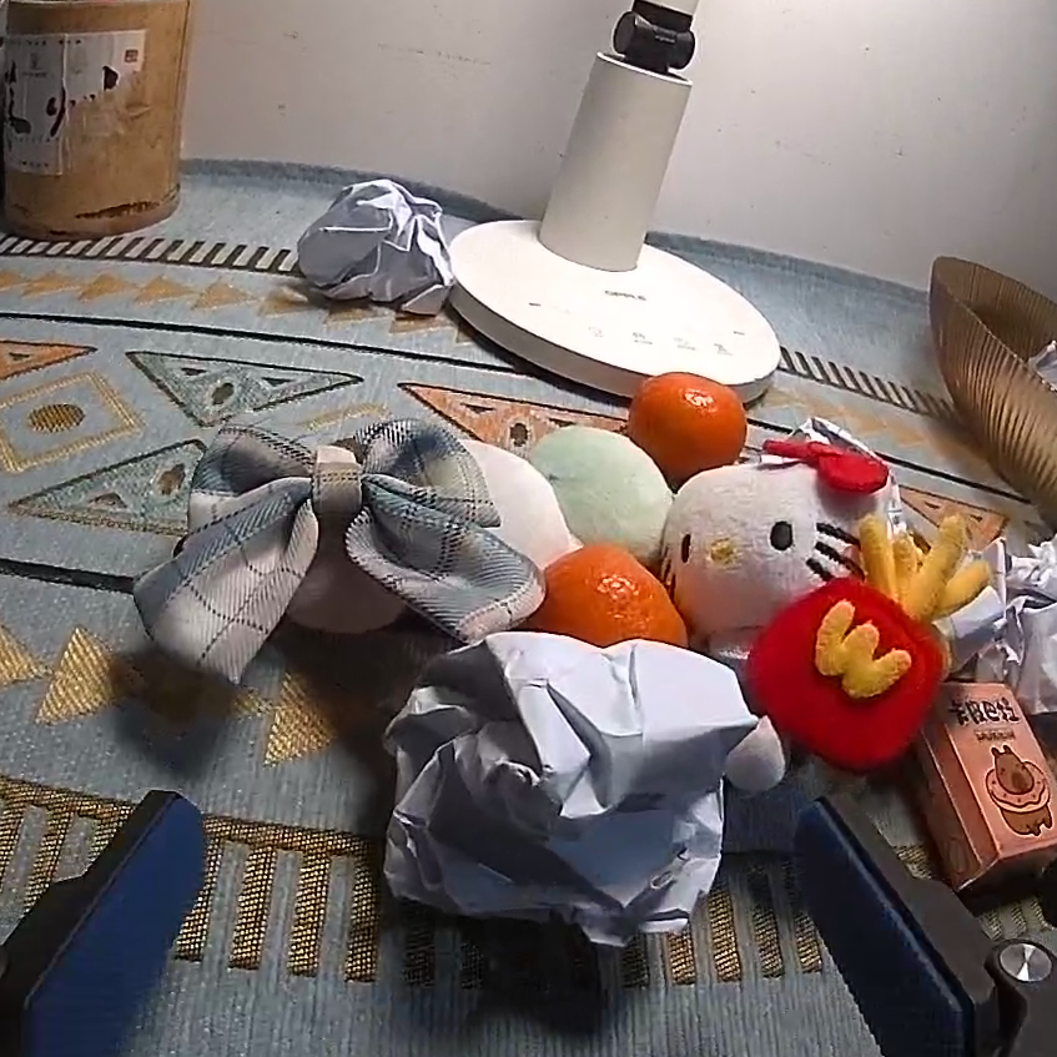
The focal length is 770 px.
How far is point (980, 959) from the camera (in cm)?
6.7
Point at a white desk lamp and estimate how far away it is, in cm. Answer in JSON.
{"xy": [614, 301], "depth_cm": 31.4}
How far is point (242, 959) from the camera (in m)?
0.12
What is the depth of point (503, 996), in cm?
12.8
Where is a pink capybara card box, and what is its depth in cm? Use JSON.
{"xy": [991, 789], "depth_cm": 16.1}
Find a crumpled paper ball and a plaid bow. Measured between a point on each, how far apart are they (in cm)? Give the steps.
Crumpled paper ball: at (567, 775), depth ≈ 10.2 cm
Plaid bow: at (421, 506), depth ≈ 15.4 cm
Difference in the image plane ≈ 4.9 cm
Depth difference = 15.4 - 10.2 = 5.2 cm
Total distance = √(difference in the image plane² + depth difference²) = √(4.9² + 5.2²) = 7.1 cm
